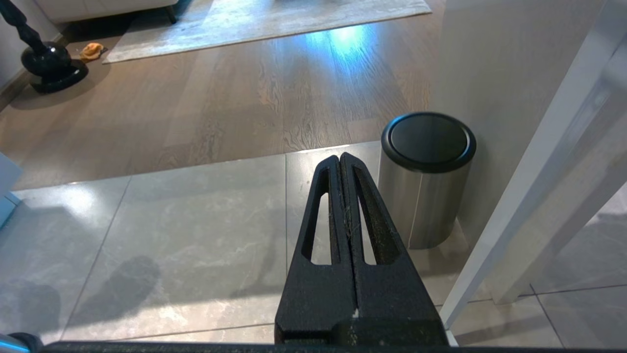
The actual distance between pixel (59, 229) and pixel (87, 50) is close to 1.36 metres.
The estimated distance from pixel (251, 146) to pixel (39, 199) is 0.81 metres.
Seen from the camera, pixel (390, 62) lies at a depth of 1.52 metres.
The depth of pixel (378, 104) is 1.32 metres.
